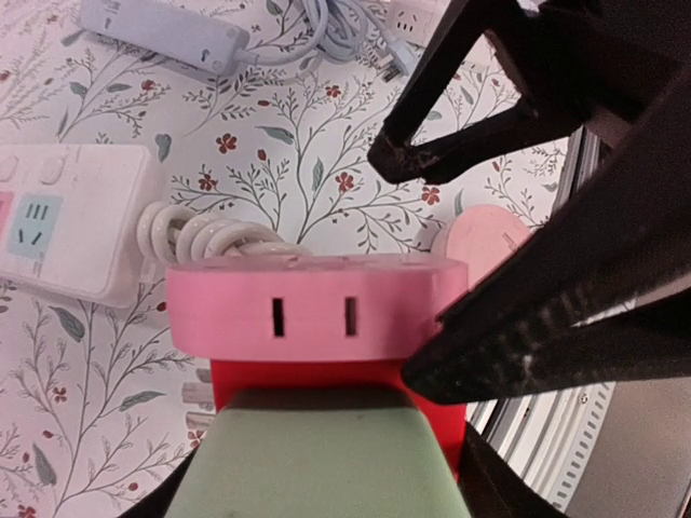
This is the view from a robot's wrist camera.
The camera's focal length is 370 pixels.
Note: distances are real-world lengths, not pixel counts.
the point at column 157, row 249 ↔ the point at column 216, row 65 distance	17.8 cm.
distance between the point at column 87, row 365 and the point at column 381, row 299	23.4 cm.
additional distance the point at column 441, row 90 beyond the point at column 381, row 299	4.3 cm.
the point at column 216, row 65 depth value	24.9 cm.
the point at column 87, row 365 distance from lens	19.9 cm.
